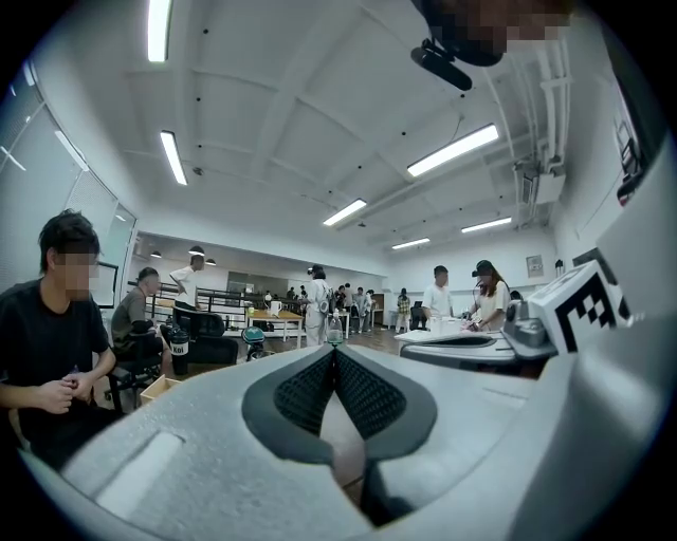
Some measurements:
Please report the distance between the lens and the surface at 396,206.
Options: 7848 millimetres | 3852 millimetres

3852 millimetres

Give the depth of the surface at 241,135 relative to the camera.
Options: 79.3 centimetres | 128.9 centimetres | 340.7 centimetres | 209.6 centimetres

209.6 centimetres

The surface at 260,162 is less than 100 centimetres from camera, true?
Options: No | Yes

No

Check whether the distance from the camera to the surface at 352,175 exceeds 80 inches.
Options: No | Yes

Yes

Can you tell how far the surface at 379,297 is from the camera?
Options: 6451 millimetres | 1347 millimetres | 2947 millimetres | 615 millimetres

6451 millimetres

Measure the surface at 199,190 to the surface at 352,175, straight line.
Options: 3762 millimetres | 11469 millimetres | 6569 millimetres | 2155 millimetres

3762 millimetres

